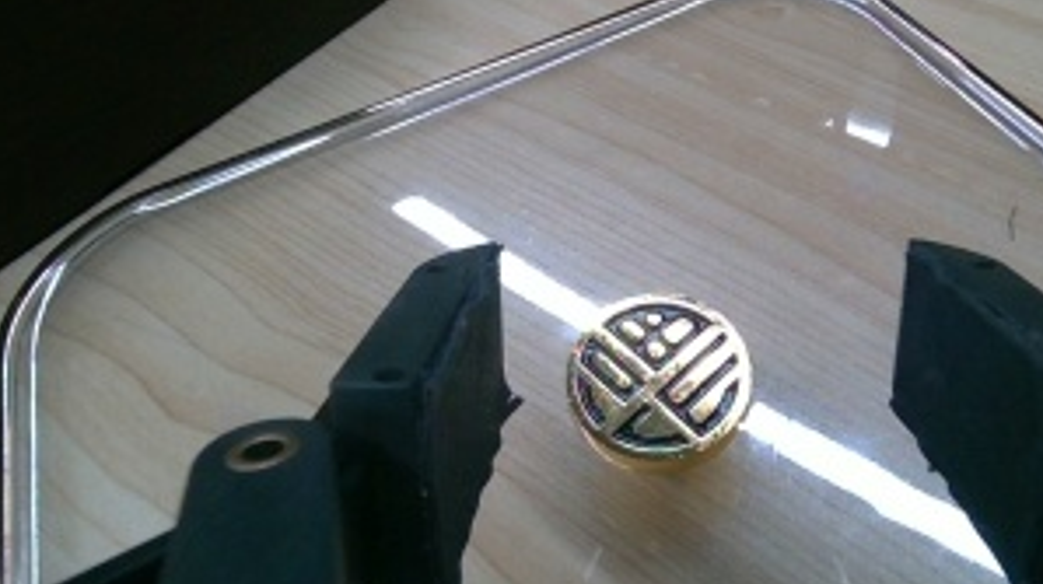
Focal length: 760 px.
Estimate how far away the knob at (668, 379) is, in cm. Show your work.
Physical span ≈ 3.2 cm
Opposite edges: (568, 379), (750, 379)
Apparent span = 750 − 568 = 182 px
Depth = focal length × physical span / apparent span = 760 × 3.2 / 182 = 13.4 cm
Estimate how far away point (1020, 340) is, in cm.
7.4
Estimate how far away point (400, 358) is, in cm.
7.2
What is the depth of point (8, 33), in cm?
17.4
